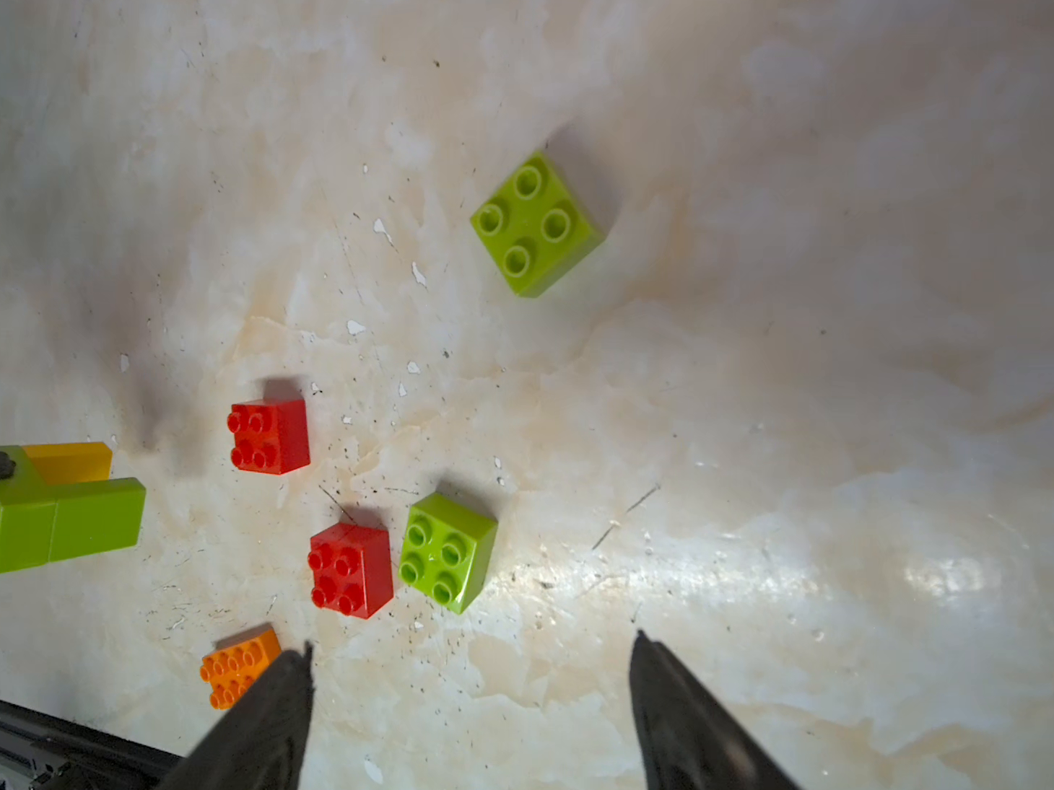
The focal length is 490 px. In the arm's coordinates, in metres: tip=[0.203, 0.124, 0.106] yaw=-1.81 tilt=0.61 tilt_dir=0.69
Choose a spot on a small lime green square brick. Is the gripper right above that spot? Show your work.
Small lime green square brick: pixel (450, 534)
Spot straight below the gripper: (602, 518)
Offset right in the picture ≈ -0.054 m
Offset up in the picture ≈ -0.010 m
Picture right, in the arm's axes = (cos(yaw), sin(yaw)) = (cos(-1.81), sin(-1.81)) = (-0.237, -0.972)
Picture up, in the arm's axes = (-sin(yaw), cos(yaw)) = (0.972, -0.237)
Move = offset right * picture right + offset up * picture up = -0.054 * (-0.237, -0.972) + (-0.010) * (0.972, -0.237) = (0.003, 0.055) m
New position = tip + move = (0.203, 0.124) + (0.003, 0.055) = (0.206, 0.179) m
Distance to move = sqrt(0.003^2 + 0.055^2) = 0.055 m
Lined up (within 0.02 m)? 0.055 >= 0.02, so no
